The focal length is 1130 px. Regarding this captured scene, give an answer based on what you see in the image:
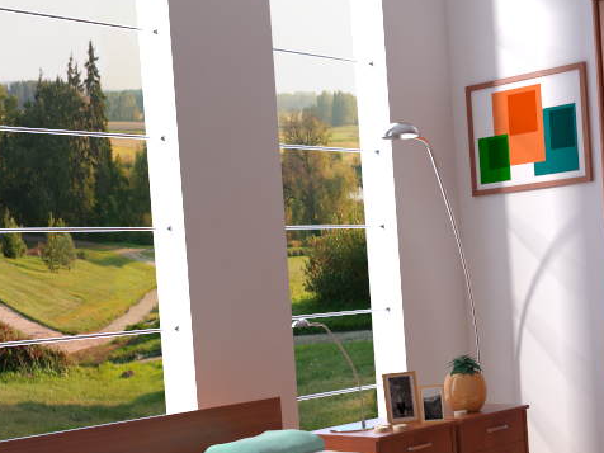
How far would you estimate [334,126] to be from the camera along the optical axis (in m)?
7.01

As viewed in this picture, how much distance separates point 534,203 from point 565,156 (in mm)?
261

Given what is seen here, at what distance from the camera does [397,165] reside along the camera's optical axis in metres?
5.07

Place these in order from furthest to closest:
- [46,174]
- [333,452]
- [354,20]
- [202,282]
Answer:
[46,174], [354,20], [202,282], [333,452]

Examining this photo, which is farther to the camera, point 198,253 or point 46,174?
point 46,174

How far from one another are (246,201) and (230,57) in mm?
553

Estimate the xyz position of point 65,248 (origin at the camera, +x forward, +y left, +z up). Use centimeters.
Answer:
(617, 127, -12)

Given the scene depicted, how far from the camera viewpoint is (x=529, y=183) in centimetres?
506

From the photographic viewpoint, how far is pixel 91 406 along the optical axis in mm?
6173

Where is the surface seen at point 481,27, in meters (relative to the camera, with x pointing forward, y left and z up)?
(5.27, -0.83, 0.92)

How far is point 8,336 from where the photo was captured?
5.94 metres

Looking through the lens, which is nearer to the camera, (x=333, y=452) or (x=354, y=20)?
(x=333, y=452)

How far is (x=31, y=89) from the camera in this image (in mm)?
6150

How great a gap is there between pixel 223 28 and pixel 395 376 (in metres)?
1.49

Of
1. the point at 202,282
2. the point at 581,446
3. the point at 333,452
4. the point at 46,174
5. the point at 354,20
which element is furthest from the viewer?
the point at 46,174

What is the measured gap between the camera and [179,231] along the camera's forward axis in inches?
166

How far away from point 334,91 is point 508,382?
254 cm

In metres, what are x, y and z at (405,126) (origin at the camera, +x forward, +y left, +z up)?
(4.48, -0.41, 0.39)

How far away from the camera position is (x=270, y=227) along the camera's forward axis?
4502 mm

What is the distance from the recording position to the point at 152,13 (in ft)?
14.1

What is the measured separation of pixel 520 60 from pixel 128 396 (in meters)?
2.85

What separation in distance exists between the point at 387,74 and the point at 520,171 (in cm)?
74
